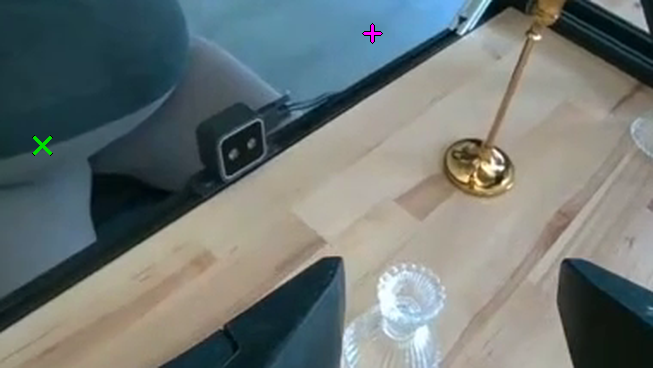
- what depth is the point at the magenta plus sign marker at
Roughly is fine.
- 2019 millimetres
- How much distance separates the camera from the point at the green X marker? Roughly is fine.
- 591 millimetres
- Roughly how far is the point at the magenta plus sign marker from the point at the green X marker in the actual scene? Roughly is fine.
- 1579 millimetres
